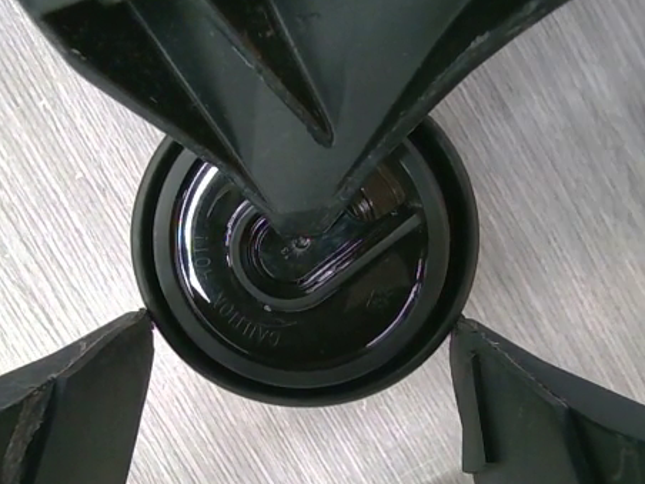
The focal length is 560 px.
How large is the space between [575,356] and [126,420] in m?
0.189

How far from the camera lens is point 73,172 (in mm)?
242

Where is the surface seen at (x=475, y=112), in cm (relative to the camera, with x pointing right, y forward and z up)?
(6.3, 23.2, 5.3)

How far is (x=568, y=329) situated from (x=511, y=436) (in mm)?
149

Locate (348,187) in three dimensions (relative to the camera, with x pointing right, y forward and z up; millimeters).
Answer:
(5, 114, 11)

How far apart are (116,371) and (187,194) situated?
0.043m

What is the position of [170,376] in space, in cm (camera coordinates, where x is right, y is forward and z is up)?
(-6.8, 24.6, -6.0)

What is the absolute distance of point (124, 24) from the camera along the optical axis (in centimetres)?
8.4

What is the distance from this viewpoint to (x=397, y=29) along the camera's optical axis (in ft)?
0.273

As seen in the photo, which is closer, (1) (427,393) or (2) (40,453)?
(2) (40,453)

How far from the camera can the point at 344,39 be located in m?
0.086

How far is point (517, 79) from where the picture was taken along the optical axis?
0.231 metres

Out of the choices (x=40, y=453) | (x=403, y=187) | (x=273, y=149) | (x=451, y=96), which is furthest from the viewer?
(x=451, y=96)

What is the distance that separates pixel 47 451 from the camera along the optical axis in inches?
3.42

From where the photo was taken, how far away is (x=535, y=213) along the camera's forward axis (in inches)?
9.20

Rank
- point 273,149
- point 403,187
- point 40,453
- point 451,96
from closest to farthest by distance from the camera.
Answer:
point 40,453 < point 273,149 < point 403,187 < point 451,96

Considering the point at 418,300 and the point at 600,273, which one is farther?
the point at 600,273

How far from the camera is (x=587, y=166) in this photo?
0.759 feet

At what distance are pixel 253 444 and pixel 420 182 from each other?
16.7cm

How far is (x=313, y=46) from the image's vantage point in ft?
0.288

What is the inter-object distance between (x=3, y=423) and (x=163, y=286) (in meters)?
0.061

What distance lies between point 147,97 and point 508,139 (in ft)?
0.583

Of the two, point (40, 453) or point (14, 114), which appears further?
point (14, 114)
